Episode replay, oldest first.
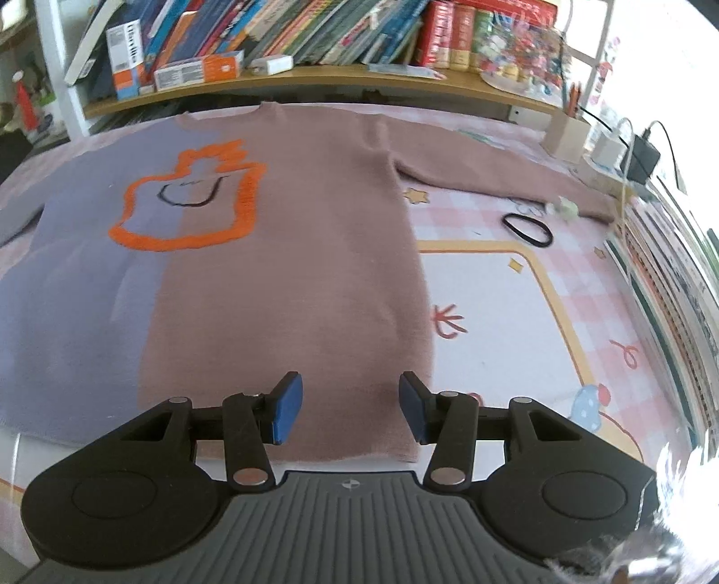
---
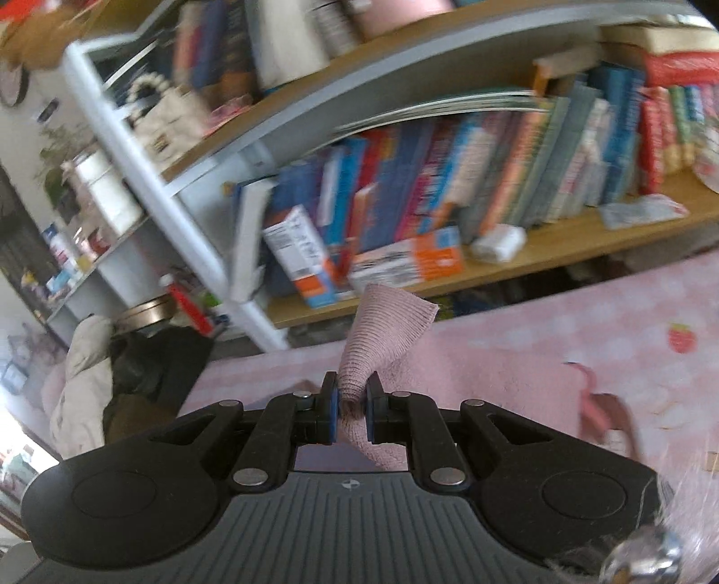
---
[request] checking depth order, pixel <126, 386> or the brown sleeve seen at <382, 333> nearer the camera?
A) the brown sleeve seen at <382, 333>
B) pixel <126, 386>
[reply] A)
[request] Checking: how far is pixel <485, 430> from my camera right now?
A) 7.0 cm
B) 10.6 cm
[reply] A)
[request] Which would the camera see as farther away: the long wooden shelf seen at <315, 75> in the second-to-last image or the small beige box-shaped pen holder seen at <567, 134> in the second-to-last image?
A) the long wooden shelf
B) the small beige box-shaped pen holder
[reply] A)
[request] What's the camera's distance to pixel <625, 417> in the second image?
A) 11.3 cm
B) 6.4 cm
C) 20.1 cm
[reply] C)
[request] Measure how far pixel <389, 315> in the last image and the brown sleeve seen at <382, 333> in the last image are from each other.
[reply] 1.1 cm
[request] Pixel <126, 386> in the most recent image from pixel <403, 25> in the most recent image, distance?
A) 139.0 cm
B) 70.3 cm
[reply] B)
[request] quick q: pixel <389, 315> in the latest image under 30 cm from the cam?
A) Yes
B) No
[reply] A)
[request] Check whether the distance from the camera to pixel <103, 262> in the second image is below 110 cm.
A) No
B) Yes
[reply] B)
